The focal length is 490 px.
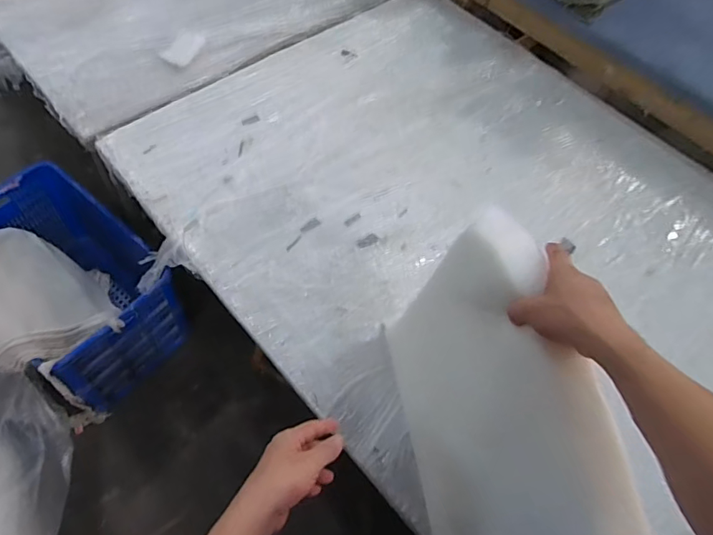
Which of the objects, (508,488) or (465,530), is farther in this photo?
(465,530)

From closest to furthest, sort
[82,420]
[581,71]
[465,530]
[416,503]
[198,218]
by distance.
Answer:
[465,530]
[416,503]
[198,218]
[82,420]
[581,71]

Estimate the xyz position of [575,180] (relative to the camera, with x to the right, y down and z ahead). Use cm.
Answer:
(53.0, -20.9, 128.9)

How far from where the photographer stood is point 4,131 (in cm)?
197.1

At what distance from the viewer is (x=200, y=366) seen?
1.494 metres

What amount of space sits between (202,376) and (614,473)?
1237 millimetres

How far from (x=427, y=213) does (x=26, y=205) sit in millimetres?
1209

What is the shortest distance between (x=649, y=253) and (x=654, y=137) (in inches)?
15.55

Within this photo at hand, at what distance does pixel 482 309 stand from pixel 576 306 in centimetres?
15.5

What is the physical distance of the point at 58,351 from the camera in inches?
44.57

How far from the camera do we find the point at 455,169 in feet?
4.167

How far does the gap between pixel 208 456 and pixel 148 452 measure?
182 millimetres

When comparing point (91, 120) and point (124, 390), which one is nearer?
point (91, 120)

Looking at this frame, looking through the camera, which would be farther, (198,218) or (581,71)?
(581,71)

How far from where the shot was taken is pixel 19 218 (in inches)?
55.36

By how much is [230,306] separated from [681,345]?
0.944 m

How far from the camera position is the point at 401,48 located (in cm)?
148.4

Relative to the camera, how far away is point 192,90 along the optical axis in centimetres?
130.3

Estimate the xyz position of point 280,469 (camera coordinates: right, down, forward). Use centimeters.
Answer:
(-8.0, 21.0, 48.7)

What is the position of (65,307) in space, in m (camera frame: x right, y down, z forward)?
(-0.772, 0.106, 1.200)

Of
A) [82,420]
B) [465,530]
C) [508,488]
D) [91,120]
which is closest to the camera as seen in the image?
[508,488]

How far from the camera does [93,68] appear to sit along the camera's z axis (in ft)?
4.179

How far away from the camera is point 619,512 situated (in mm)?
503
